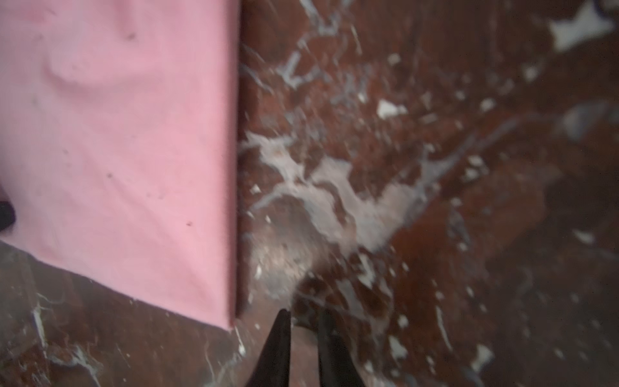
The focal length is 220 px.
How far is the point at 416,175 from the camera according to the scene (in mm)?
77

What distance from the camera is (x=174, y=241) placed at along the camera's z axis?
4.29 inches

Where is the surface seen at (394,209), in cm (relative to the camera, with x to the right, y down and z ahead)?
(3.4, 0.5, 8.1)

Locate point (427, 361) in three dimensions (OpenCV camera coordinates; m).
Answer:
(0.049, 0.061, 0.085)

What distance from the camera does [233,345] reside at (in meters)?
0.12

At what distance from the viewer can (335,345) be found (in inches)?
2.81

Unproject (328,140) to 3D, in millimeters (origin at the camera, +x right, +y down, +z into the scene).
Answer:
(10, -20, 85)

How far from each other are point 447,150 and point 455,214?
2.1 centimetres

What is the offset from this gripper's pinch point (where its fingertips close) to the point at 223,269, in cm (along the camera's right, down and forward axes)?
(-3.6, -1.7, 0.9)

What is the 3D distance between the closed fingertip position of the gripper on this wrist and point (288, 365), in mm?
17

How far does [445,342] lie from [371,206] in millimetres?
55

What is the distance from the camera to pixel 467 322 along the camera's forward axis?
0.256 ft

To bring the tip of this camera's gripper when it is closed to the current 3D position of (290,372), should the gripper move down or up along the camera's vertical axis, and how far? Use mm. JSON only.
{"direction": "down", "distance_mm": 31}

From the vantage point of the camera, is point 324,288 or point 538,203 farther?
point 324,288

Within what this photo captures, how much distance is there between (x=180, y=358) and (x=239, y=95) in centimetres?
14.7

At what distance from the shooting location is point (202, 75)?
8.8 cm

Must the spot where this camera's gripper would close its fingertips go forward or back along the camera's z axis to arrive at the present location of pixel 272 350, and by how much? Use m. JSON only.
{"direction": "back", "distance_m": 0.024}

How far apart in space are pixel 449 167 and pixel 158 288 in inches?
5.85

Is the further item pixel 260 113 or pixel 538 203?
pixel 260 113

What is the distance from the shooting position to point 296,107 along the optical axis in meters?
0.09

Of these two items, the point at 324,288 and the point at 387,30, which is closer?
the point at 387,30

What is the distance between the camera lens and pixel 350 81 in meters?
0.08

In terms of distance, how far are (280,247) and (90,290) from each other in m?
0.16

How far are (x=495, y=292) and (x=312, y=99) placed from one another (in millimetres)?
91

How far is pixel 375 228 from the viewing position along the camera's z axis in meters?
0.08
